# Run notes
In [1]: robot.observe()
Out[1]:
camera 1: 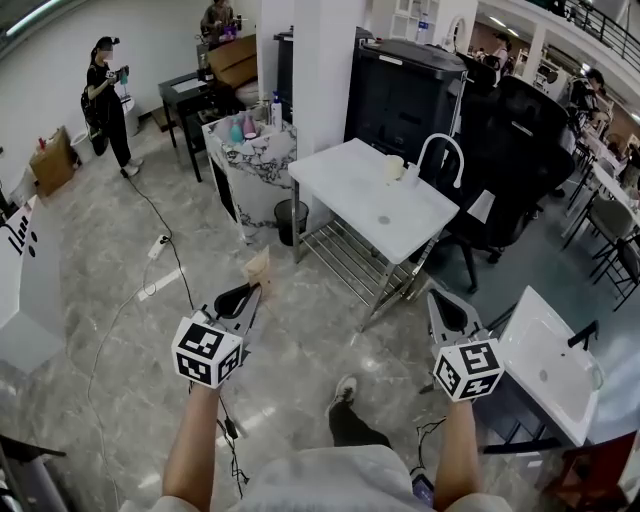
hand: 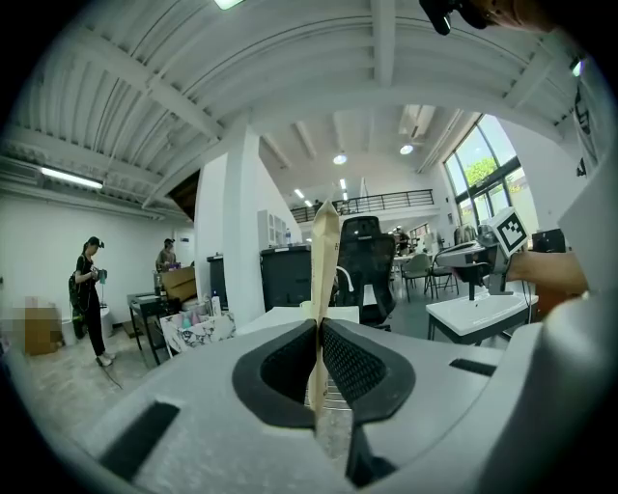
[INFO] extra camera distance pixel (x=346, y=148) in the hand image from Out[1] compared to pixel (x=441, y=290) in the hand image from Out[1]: 3.1m
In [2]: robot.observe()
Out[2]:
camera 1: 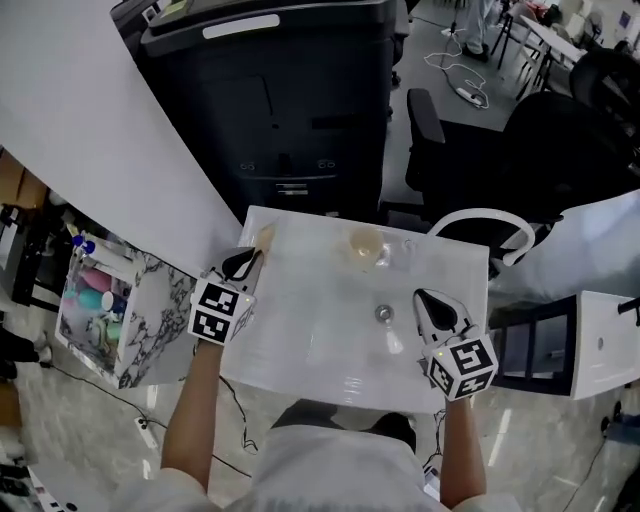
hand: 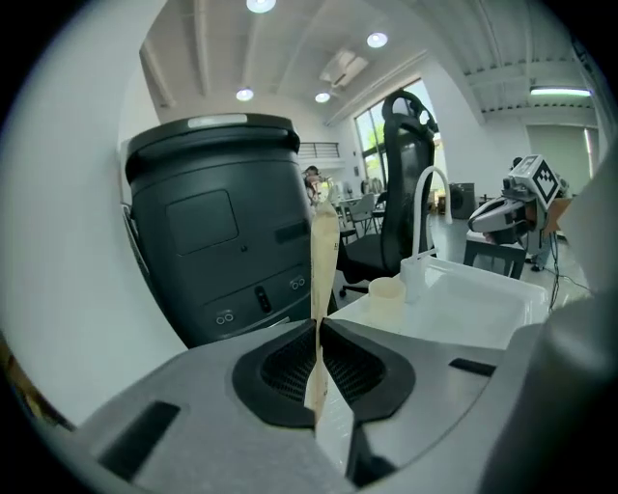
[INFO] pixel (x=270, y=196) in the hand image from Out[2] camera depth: 0.4m
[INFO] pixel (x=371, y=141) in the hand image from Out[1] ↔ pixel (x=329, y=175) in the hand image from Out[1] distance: 2.2m
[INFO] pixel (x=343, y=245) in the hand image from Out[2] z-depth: 0.7m
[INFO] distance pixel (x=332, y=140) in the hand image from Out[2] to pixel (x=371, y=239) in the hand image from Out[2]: 6.6m
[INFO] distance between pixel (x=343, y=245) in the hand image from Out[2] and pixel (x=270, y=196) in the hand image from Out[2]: 0.4m
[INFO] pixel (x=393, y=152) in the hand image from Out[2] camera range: 0.4m
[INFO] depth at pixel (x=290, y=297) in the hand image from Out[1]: 1.3m
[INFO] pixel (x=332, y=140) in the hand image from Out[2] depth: 5.6m
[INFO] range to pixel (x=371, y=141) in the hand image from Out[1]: 4.6m
